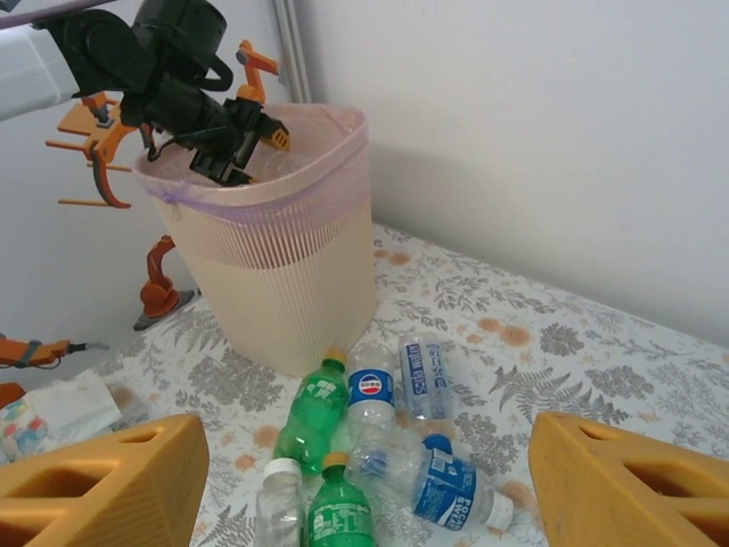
### Which is safer from a crop that removes the bottom part of the photo, the blue-capped bottle at (370, 361) or the green bottle at (340, 517)?
The blue-capped bottle

### Reading the picture upward from its lower edge, which comes last, the blue-capped bottle at (370, 361) or the green bottle at (340, 517)?
The blue-capped bottle

